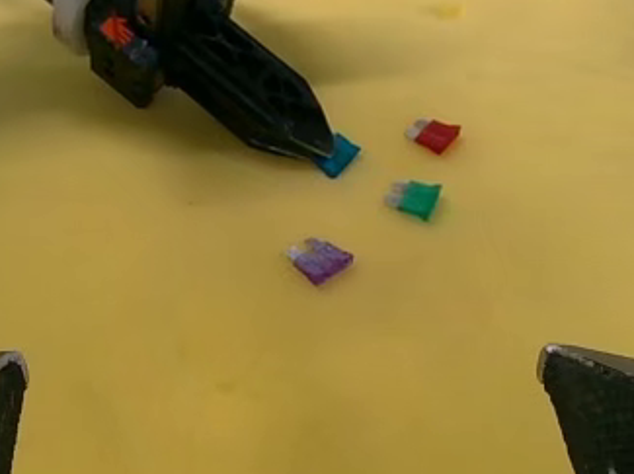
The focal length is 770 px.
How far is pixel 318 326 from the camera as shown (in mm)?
252

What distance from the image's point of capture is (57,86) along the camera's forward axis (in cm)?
32.9

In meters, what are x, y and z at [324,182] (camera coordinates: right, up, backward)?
(0.002, 0.021, -0.310)

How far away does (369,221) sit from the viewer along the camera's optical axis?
11.68 inches

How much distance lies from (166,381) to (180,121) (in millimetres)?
135

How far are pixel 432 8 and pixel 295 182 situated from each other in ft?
0.600

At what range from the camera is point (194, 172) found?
0.300 meters

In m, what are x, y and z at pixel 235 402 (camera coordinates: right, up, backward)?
(-0.024, -0.049, -0.223)

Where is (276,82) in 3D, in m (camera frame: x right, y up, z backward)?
(-0.017, 0.061, -0.316)

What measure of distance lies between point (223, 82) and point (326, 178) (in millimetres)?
56

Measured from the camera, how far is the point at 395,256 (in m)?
0.283

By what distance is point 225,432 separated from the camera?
21.5 centimetres

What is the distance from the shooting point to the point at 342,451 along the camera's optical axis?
0.712ft

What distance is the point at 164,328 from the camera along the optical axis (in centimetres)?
24.0

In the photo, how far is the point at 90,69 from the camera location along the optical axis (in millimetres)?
343
